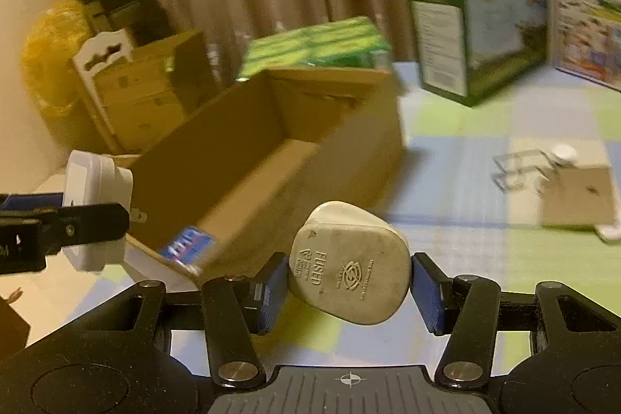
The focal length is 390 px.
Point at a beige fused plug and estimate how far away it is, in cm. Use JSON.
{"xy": [349, 263], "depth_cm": 13.3}
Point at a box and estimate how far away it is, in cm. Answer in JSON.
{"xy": [480, 18], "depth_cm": 52.9}
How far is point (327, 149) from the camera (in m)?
0.348
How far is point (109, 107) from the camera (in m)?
1.246
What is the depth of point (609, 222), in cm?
33.6
